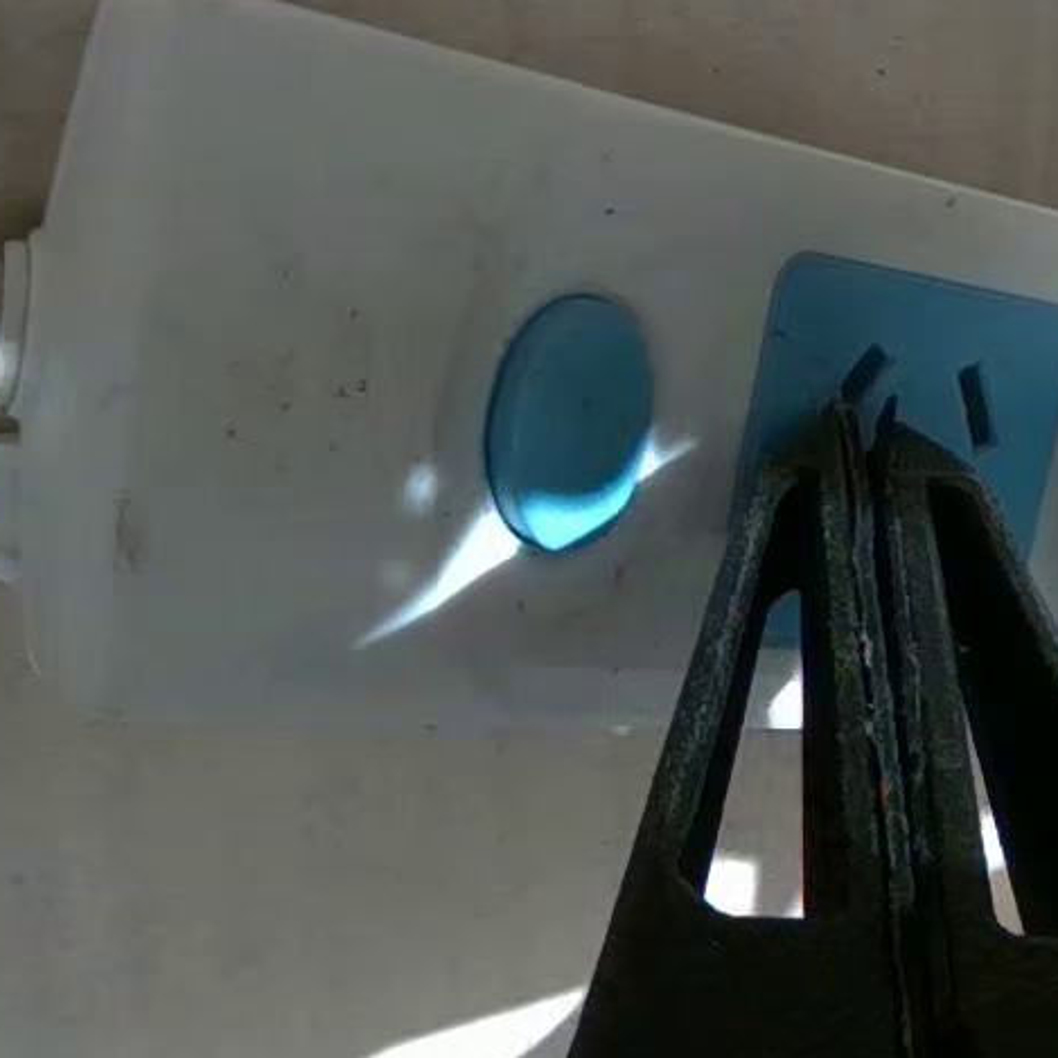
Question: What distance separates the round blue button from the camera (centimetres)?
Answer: From the lens, the round blue button is about 12.4 centimeters away.

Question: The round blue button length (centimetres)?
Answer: At its longest, the round blue button measures roughly 2.2 centimeters.

